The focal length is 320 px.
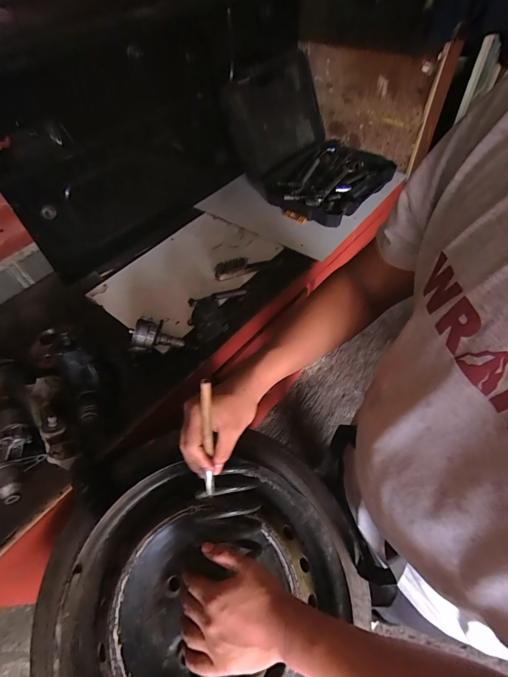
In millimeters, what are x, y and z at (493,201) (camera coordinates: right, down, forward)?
(157, -90, 212)

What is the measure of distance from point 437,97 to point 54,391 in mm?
1436

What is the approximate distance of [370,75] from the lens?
3.443ft

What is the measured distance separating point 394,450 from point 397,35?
1226 mm

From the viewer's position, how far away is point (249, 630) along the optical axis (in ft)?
1.10

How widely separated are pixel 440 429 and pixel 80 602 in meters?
0.51

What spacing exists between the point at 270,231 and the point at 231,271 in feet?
0.79

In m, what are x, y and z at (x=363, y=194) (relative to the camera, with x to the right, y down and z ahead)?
(0.368, -0.483, 1.090)

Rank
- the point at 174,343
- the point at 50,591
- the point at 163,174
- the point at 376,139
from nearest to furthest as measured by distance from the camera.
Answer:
the point at 50,591, the point at 174,343, the point at 163,174, the point at 376,139

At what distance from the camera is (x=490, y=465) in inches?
8.66

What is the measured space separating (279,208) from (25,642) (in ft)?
5.40

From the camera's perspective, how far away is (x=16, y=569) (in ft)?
2.08

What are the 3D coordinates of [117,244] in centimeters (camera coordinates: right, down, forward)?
(-46.0, -31.9, 109.6)

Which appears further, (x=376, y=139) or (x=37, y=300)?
(x=376, y=139)

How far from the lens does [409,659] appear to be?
0.937 feet

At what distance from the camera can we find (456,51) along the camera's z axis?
1.00m

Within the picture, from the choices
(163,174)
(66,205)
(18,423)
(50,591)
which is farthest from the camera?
(163,174)

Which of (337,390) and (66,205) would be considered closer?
(66,205)

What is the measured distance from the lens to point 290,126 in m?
1.16

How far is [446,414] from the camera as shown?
25.1cm

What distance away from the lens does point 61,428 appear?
0.65m

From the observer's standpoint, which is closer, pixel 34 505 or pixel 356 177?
pixel 34 505

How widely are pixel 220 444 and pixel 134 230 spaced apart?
3.116ft
